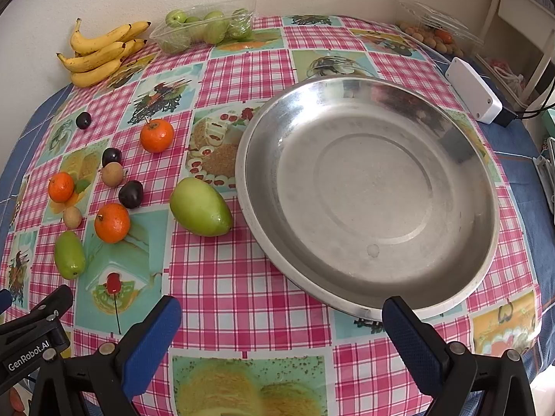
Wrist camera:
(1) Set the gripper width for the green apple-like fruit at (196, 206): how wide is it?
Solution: about 0.036 metres
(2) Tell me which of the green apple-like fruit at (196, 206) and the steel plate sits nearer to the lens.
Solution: the green apple-like fruit
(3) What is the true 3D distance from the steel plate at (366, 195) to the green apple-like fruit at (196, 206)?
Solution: about 0.135 metres
